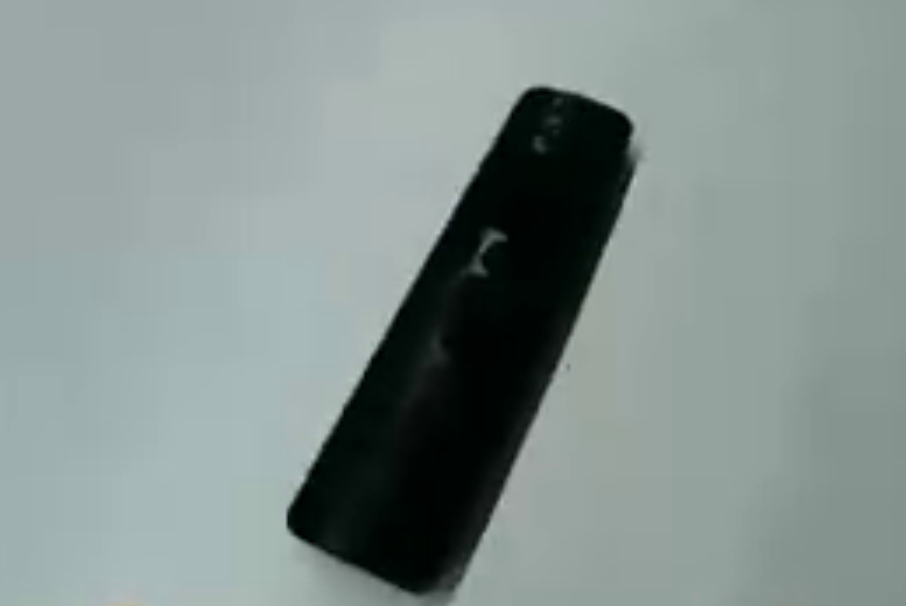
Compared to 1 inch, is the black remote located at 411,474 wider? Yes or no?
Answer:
Yes
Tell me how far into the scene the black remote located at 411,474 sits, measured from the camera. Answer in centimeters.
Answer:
16.0 centimeters
